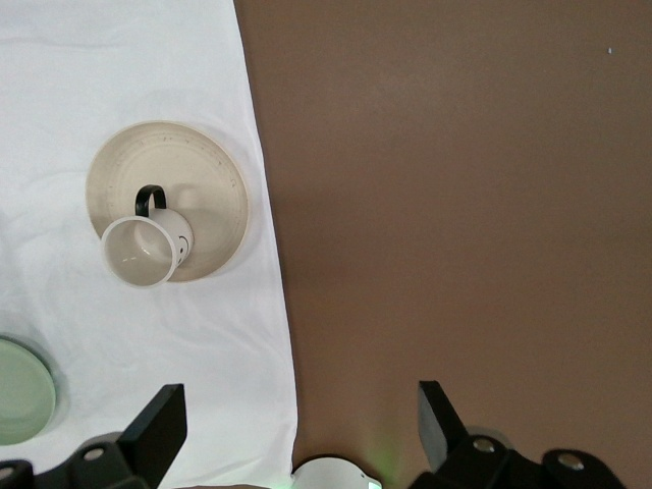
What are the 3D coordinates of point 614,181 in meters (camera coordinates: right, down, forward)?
(0.407, -0.091, 0.555)

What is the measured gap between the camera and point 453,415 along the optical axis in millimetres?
122

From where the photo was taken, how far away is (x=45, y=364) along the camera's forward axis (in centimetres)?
62.9

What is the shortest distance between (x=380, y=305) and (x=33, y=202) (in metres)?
0.532

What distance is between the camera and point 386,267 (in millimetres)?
591

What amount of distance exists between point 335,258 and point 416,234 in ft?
0.403

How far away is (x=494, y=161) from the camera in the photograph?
1.803 feet

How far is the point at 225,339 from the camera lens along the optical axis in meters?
0.617

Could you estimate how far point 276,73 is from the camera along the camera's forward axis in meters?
0.522

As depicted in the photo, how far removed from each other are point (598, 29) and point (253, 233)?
53.2 cm

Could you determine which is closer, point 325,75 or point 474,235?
point 325,75

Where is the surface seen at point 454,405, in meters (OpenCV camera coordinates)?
(0.210, 0.266, 0.652)

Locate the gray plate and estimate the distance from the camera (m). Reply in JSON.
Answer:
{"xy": [195, 168], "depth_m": 0.548}

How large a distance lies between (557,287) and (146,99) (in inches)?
25.71

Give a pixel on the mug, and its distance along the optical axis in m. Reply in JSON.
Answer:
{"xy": [143, 250], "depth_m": 0.573}

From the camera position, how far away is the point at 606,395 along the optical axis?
64.4cm

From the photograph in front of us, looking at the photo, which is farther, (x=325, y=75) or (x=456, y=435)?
(x=325, y=75)

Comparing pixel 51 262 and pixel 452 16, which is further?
pixel 51 262

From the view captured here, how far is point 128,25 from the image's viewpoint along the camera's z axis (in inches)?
19.80
